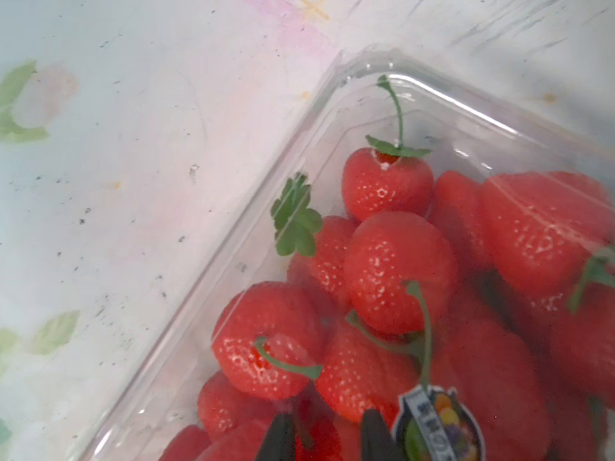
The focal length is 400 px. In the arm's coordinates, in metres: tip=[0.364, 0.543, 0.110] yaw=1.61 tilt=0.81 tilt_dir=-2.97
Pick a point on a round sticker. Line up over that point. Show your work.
Round sticker: at (441, 448)
Where the gripper would land: (336, 405)
Gap right in the picture ≈ 0.028 m
Gap up in the picture ≈ -0.003 m
Picture right, in the arm's axes = (cos(yaw), sin(yaw)) = (cos(1.61), sin(1.61)) = (-0.039, 0.999)
Picture up, in the arm's axes = (-sin(yaw), cos(yaw)) = (-0.999, -0.039)
Move = gap right × picture right + gap up × picture up = 0.028 × (-0.039, 0.999) + (-0.003) × (-0.999, -0.039) = (0.002, 0.028) m
New position = tip + move = (0.364, 0.543) + (0.002, 0.028) = (0.366, 0.571) m
Distance to move = √(0.002² + 0.028²) = 0.028 m
Already lined up (within 0.02 m)? 0.028 ≥ 0.02, so no
